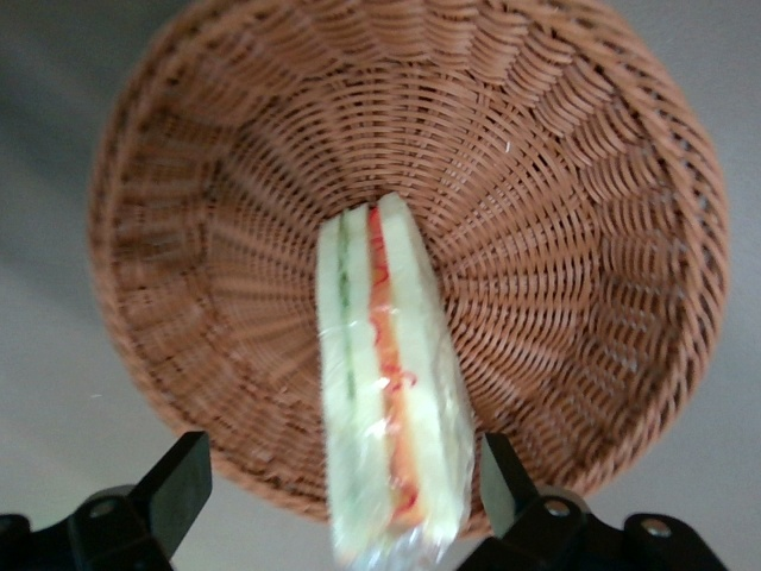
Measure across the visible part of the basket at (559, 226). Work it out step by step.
Physical span ~ 28.6 cm
Edge pixels: (93, 260), (727, 260)
Apparent span = 727 - 93 = 634 px
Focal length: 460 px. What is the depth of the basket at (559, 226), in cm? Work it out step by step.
Distance = focal length * physical span / apparent span = 460 * 28.6 / 634 = 20.8 cm
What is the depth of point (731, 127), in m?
0.212
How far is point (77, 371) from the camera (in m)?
0.328
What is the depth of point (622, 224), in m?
0.211
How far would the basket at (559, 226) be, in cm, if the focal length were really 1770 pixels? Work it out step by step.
Distance = focal length * physical span / apparent span = 1770 * 28.6 / 634 = 79.8 cm
